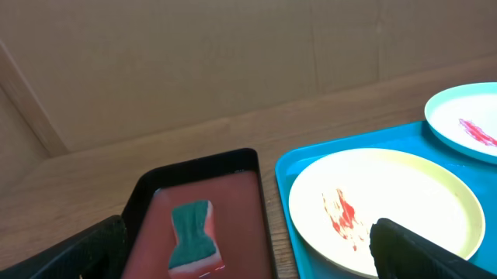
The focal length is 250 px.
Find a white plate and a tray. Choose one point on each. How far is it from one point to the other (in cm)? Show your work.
White plate: pixel (397, 187), depth ≈ 30.5 cm
Tray: pixel (409, 138), depth ≈ 38.7 cm
Gap in the image plane ≈ 9.0 cm
Depth gap = 38.7 - 30.5 = 8.2 cm
Distance = sqrt(gap in the image plane^2 + depth gap^2) = sqrt(9.0^2 + 8.2^2) = 12.2 cm
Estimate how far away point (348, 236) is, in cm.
26.4
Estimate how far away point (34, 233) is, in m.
0.399
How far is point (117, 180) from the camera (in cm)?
48.2
